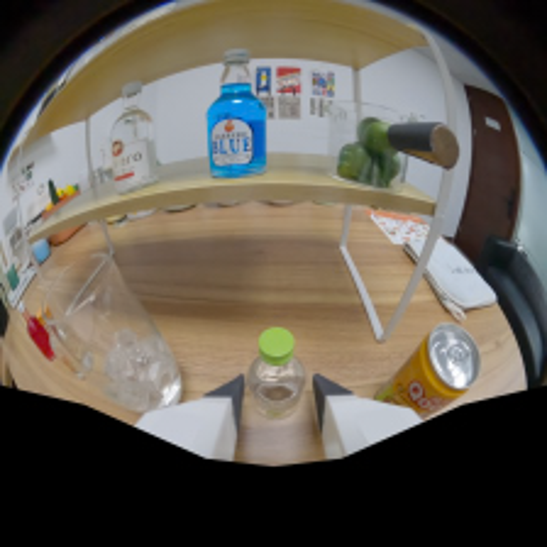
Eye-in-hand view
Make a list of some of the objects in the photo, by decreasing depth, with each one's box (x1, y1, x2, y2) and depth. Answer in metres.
small bottle with green cap: [247, 327, 305, 420], 0.108 m
clear glass liquor bottle: [110, 81, 159, 193], 0.107 m
clear container of limes: [330, 100, 408, 193], 0.102 m
blue liquor bottle: [208, 49, 266, 178], 0.098 m

